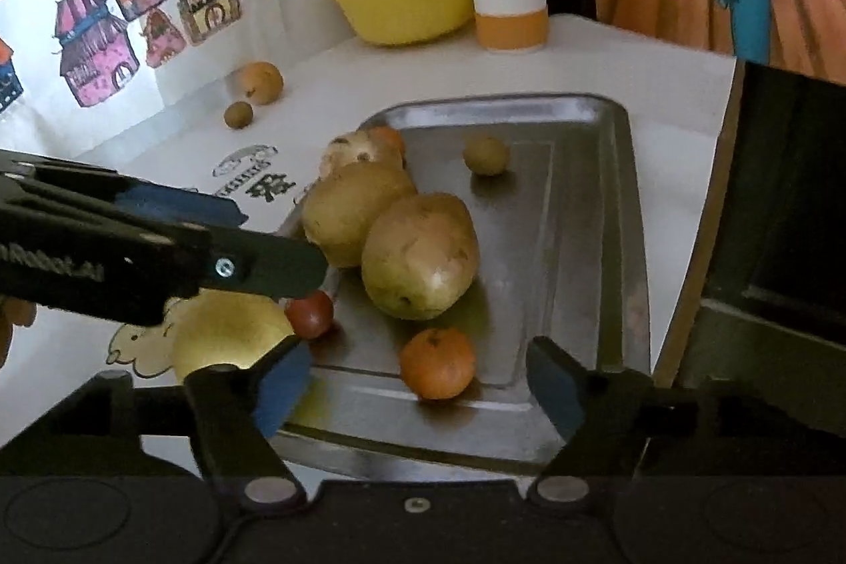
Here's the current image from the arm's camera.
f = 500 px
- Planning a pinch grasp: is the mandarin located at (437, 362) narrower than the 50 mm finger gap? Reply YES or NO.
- YES
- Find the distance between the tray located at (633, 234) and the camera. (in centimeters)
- 22 cm
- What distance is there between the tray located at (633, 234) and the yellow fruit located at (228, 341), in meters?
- 0.19 m
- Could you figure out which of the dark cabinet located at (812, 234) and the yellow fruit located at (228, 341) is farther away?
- The dark cabinet
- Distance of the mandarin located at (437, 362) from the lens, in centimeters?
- 18 cm
